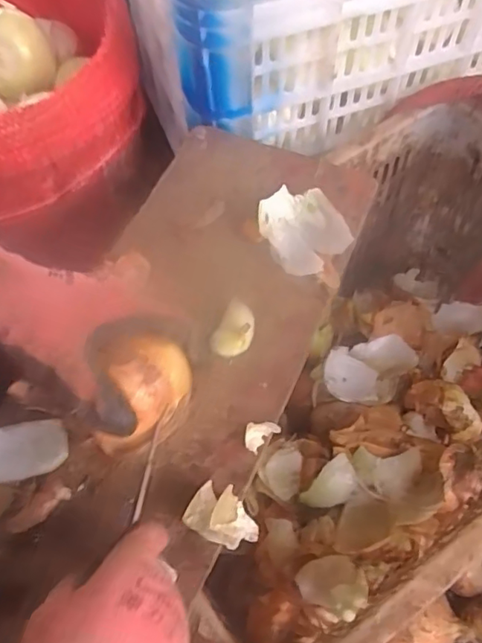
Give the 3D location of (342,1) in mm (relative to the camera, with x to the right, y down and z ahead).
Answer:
(90, -269, 499)

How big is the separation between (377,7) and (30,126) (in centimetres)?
32.6

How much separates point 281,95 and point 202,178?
0.394 feet

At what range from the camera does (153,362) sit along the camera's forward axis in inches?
13.62

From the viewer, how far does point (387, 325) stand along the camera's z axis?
0.684 metres

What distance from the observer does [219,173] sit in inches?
21.54

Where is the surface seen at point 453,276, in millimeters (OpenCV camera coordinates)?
(294, -56, 752)

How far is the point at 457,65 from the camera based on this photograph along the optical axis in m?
0.617

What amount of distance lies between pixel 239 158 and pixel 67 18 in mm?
281

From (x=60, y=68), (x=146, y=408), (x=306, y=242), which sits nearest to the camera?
(x=146, y=408)

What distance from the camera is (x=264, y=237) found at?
49.4cm

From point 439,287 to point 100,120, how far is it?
0.487m

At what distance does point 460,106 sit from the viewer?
59.8 centimetres

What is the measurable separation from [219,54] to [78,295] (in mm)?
289

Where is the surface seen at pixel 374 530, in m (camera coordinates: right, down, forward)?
(0.128, 0.201, 0.500)

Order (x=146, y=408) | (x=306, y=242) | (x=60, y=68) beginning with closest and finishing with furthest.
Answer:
(x=146, y=408)
(x=306, y=242)
(x=60, y=68)

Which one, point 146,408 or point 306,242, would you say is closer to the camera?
point 146,408

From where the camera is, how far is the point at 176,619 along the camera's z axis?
26.0 cm

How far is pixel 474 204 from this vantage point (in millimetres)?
653

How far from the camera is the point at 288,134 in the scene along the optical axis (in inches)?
24.24

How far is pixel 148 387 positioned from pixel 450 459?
300 millimetres
